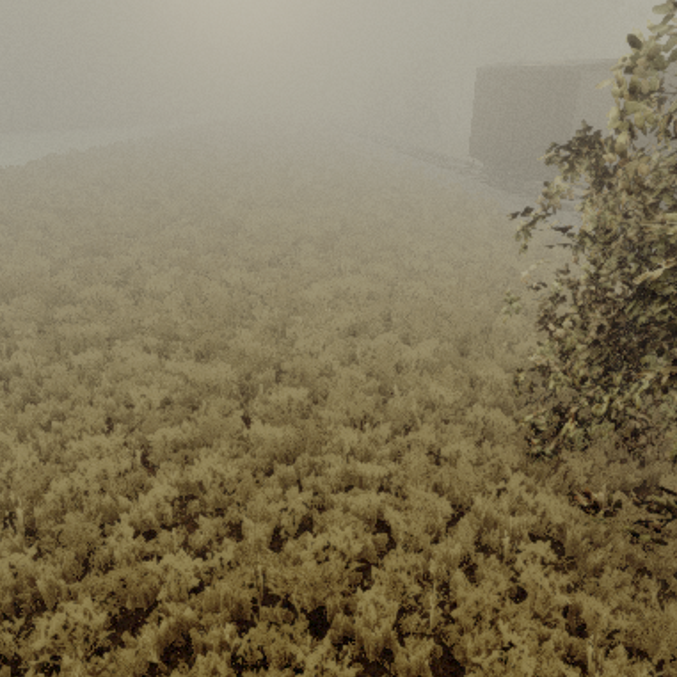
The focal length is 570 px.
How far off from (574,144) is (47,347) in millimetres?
9443

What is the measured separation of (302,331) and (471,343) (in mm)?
3397

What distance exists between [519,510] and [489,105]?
2280cm

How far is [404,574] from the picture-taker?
545 cm

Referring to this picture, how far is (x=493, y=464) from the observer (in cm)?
777

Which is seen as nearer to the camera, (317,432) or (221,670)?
(221,670)

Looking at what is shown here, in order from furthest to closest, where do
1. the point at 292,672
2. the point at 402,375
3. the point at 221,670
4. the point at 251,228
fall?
the point at 251,228
the point at 402,375
the point at 292,672
the point at 221,670

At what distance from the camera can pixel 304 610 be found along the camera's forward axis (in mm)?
5689

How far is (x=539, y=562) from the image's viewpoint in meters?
5.91

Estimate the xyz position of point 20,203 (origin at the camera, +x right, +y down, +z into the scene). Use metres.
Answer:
(-11.45, -4.74, 22.33)

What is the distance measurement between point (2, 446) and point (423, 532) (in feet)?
20.1

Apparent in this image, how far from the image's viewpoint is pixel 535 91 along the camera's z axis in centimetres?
2193

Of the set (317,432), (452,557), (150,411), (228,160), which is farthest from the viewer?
(228,160)

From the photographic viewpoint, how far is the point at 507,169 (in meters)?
25.5

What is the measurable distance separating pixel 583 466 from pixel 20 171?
30.9 m

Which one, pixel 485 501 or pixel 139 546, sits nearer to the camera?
pixel 139 546

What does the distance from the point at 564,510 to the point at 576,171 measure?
4131 mm

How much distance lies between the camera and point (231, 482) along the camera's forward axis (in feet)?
23.0

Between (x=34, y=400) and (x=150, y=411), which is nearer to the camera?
(x=150, y=411)

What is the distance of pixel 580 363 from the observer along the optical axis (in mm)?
6193

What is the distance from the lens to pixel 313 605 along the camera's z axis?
223 inches

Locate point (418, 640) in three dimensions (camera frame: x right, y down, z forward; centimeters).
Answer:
(77, 290, 511)
